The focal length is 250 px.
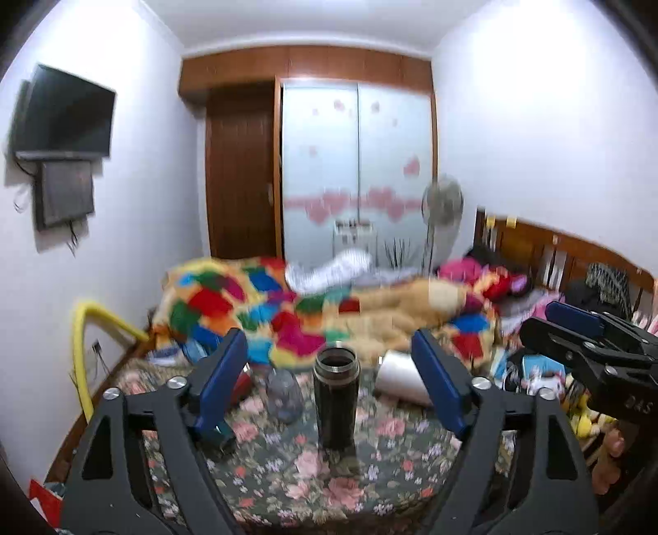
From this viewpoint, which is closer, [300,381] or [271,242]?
[300,381]

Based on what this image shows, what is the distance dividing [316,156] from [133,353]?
2.187 m

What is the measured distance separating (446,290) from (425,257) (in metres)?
1.537

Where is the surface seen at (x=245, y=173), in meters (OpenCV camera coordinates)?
(-0.959, -1.052, 2.653)

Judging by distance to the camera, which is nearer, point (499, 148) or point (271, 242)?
point (499, 148)

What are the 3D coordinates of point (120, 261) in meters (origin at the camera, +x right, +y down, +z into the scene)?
(-1.367, -0.023, 1.237)

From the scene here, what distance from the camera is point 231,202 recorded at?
2737mm

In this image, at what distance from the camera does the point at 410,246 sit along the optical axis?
2.453 m

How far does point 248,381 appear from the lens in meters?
0.470

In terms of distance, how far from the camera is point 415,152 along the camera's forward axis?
2.211 meters

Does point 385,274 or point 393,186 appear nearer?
point 385,274

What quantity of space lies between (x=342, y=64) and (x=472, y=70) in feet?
3.936

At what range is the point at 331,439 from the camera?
0.341 meters

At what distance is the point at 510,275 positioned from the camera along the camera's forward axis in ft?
3.384

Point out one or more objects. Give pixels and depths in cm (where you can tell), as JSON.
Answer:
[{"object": "clear glass", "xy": [284, 395]}, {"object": "red bottle", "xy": [243, 380]}, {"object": "patchwork quilt", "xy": [287, 317], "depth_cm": 88.3}, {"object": "flowered table cloth", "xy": [394, 469], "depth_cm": 30.5}, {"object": "white cup", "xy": [401, 377], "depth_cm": 43.6}]

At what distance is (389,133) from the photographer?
84.12 inches

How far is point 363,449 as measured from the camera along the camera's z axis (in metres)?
0.351

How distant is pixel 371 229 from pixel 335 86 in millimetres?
1418
